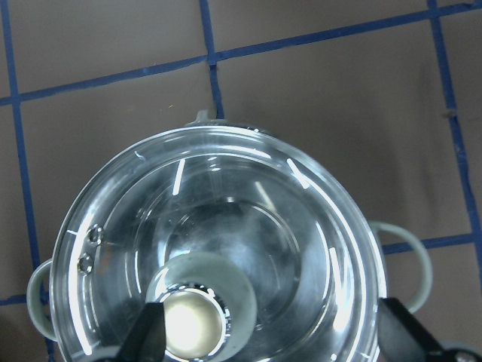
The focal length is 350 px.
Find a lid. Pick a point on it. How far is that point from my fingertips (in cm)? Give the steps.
Where the fingertips would meet: pixel (268, 307), depth ≈ 16.0 cm
Lid: pixel (230, 192), depth ≈ 32.2 cm
Ahead = object depth − fingertip depth = 32.2 − 16.0 = 16.2 cm
Right of the fingertips ≈ -2.3 cm
Down from the fingertips ≈ -4.7 cm
Total distance = √(ahead² + right² + down²) = √(16.2² + (-2.3)² + (-4.7)²) = 17.0 cm
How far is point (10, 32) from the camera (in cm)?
42.6
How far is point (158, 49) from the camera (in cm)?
40.3
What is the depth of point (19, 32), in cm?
42.4
